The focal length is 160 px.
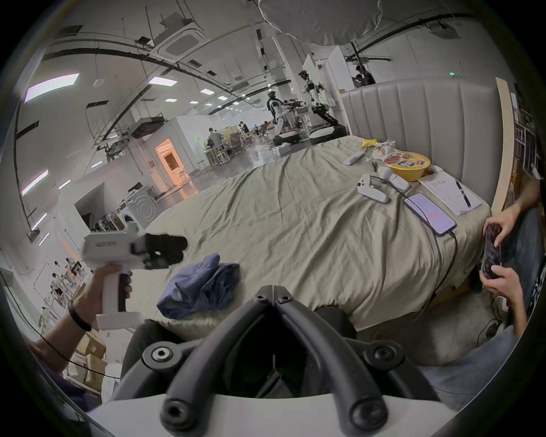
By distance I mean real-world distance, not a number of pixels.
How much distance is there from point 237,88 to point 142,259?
824.8cm

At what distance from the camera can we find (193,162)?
643.6 centimetres

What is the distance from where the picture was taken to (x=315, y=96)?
214.7 centimetres

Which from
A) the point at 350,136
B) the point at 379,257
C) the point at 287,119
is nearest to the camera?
the point at 379,257

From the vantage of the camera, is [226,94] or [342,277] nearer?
[342,277]

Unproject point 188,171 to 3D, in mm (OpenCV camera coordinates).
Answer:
(-3932, -2157, 6603)

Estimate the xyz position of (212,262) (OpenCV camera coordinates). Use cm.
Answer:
(-15.2, 10.9, 37.6)

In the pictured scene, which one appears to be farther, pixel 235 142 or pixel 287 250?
pixel 235 142

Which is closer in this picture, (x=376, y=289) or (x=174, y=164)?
(x=376, y=289)

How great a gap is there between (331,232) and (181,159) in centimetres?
785.3

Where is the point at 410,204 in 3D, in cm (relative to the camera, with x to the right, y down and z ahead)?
(37.6, -3.8, 33.7)

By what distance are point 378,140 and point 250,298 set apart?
3.268 ft

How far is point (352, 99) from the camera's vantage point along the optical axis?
0.784m

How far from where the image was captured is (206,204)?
0.949 m

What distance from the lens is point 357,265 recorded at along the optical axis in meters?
0.292

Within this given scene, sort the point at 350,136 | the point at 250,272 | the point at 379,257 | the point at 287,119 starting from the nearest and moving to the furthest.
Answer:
the point at 379,257 → the point at 250,272 → the point at 350,136 → the point at 287,119

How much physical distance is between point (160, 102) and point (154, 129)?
1311mm

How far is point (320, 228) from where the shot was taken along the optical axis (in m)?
0.420

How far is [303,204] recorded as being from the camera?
0.549 meters

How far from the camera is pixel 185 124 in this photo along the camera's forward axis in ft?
18.860

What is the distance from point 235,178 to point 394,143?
1.067 m

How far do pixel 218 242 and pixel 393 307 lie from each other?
544 mm

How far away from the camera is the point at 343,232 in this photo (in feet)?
1.237
